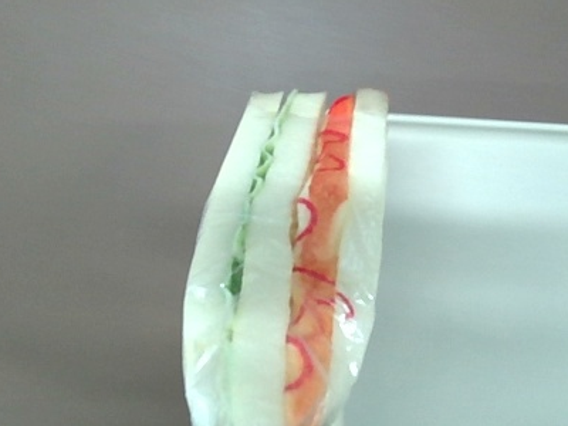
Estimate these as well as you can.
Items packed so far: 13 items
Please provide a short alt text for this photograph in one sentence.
A layered sandwich in clear wrapping stands in front of a grey background with a pale surface to the right.
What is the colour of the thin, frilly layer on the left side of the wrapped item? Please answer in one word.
Green
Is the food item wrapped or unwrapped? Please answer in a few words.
Wrapped in clear film
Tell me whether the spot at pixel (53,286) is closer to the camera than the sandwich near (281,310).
No.
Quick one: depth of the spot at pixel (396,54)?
28.2cm.
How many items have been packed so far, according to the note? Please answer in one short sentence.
According to the note, 13 items have been packed so far.
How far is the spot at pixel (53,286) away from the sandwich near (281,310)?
23.1cm.
